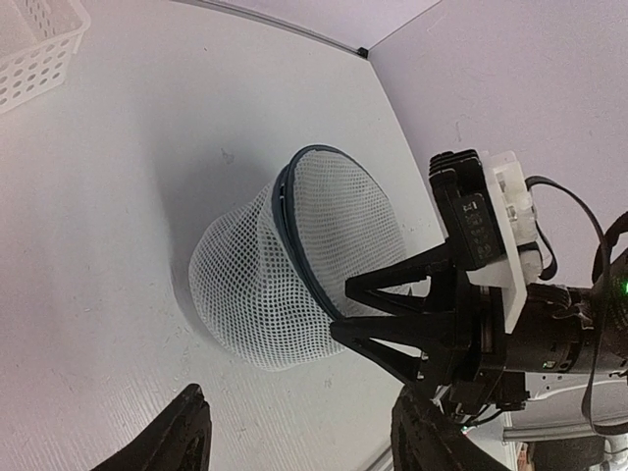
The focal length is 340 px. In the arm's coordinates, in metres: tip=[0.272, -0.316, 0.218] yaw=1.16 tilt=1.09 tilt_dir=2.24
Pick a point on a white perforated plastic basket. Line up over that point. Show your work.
White perforated plastic basket: at (42, 31)
Spot straight below the gripper: (135, 378)
Offset right in the image ~ -0.187 m
Offset up in the image ~ 0.270 m
Image right, in the arm's axes = (cos(yaw), sin(yaw)) = (cos(1.16), sin(1.16)) = (0.399, 0.917)
Image up, in the arm's axes = (-sin(yaw), cos(yaw)) = (-0.917, 0.399)
Move = offset right * image right + offset up * image up = -0.187 * (0.399, 0.917) + 0.270 * (-0.917, 0.399) = (-0.322, -0.064) m
New position = tip + move = (0.272, -0.316) + (-0.322, -0.064) = (-0.050, -0.380) m
Length of the move = sqrt((-0.322)**2 + (-0.064)**2) = 0.328 m
Already lined up (within 0.02 m)? 0.328 >= 0.02, so no
